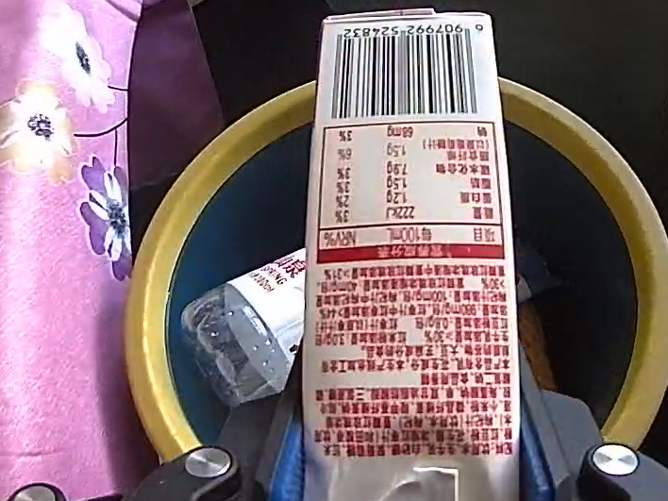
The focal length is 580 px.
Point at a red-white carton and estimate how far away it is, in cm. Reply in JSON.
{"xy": [413, 372], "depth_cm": 9.4}
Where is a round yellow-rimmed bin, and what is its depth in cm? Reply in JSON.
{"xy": [235, 209], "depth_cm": 29.4}
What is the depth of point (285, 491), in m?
0.080
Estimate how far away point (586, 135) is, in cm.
25.9
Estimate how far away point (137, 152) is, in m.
0.558
